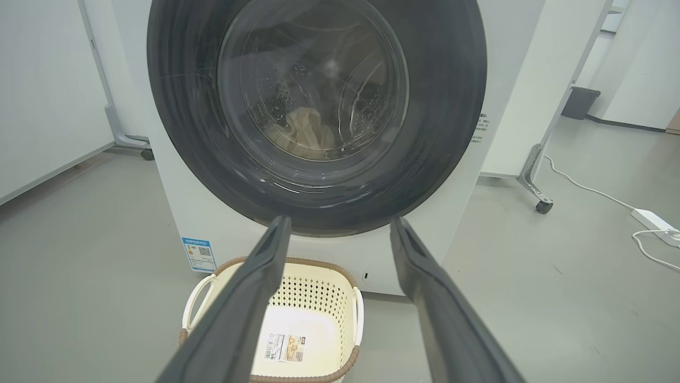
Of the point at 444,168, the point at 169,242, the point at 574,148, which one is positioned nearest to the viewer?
the point at 444,168

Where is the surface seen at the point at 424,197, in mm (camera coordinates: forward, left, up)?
(427, -140, -19)

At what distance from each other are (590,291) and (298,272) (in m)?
0.824

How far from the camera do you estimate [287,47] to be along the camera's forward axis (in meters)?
0.390

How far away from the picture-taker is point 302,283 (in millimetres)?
560

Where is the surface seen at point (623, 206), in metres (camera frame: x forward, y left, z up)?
(1.131, -1.315, -0.093)

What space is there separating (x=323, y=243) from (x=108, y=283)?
1.815ft

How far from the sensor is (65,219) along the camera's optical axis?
79.4 cm

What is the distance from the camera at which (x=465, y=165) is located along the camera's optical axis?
0.427 meters

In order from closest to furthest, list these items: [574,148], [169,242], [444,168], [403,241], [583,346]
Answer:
[403,241], [444,168], [583,346], [169,242], [574,148]

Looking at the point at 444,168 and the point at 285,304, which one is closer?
the point at 444,168

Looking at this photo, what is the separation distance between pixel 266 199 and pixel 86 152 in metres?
1.075

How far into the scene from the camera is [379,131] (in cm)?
43.3

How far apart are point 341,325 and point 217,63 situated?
53.7cm

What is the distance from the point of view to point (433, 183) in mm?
412

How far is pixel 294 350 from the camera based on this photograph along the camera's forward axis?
0.512 metres

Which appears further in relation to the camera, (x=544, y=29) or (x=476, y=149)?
(x=544, y=29)

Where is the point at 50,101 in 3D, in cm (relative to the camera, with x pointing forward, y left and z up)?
(84.5, 100.5, 29.5)

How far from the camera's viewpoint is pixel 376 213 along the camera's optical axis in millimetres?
448

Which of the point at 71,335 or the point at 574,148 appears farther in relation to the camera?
the point at 574,148

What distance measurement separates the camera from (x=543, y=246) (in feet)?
2.805

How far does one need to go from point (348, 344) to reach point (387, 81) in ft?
1.453

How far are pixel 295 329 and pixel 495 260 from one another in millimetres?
622
